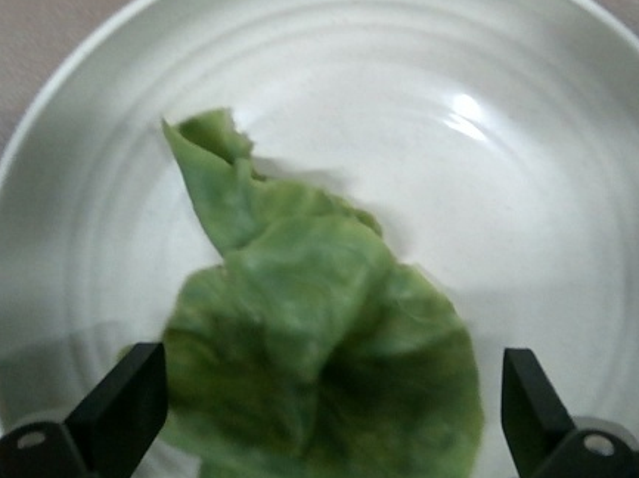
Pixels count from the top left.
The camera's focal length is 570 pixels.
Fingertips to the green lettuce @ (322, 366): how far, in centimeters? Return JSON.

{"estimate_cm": 1.8}

